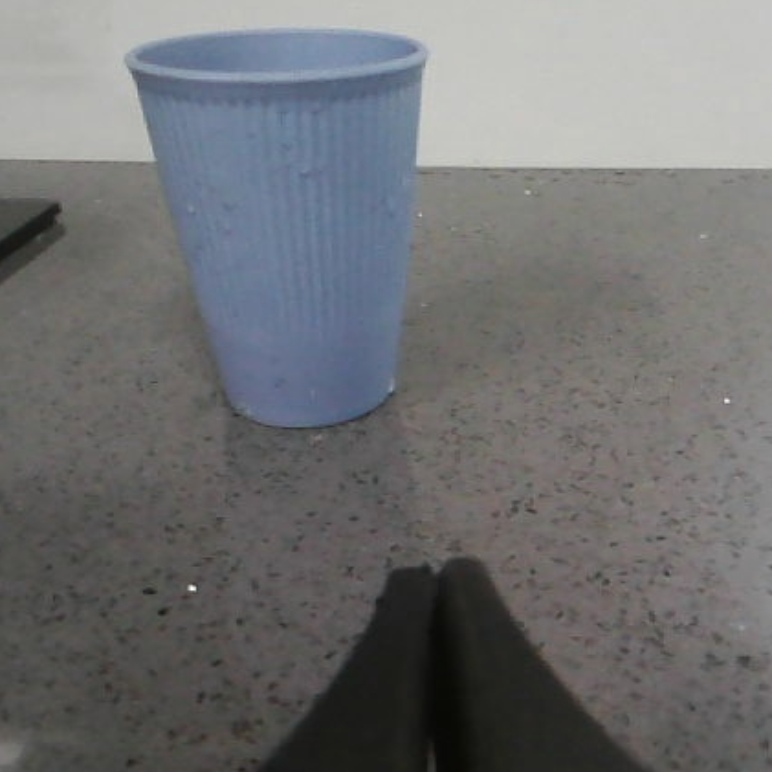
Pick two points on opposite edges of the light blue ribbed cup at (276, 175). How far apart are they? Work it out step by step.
Physical span ≈ 12.4 cm
Edge pixels: (276, 30), (276, 424)
Span in pixels = 424 - 30 = 394 px
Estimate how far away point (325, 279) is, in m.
0.249
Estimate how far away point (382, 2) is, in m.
0.508
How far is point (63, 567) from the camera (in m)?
0.224
